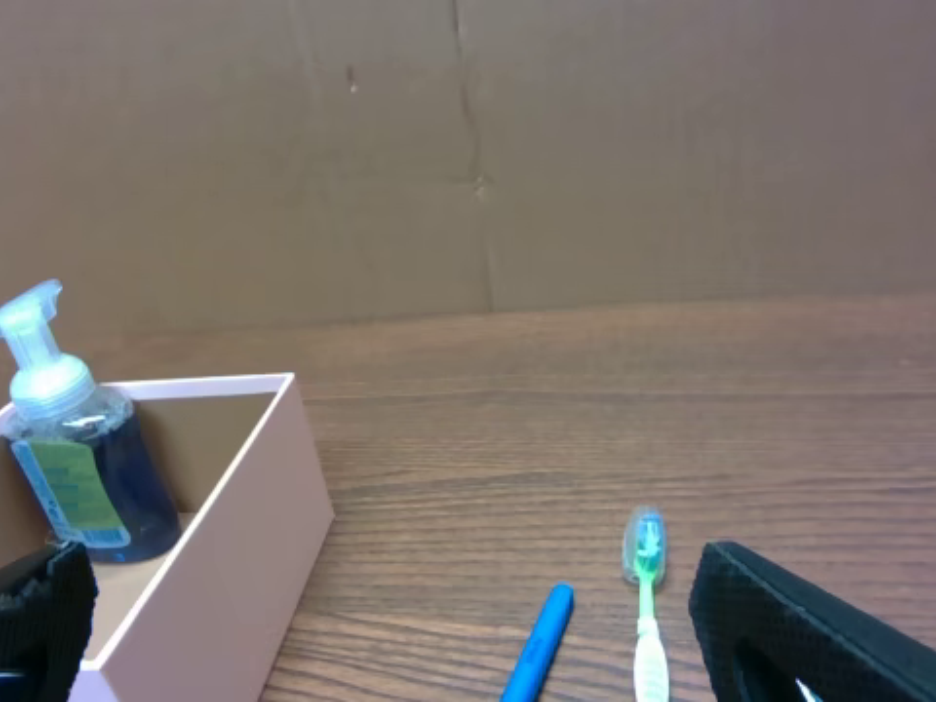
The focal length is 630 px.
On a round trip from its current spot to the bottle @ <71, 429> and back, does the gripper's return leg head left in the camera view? no
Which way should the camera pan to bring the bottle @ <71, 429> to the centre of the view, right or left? left
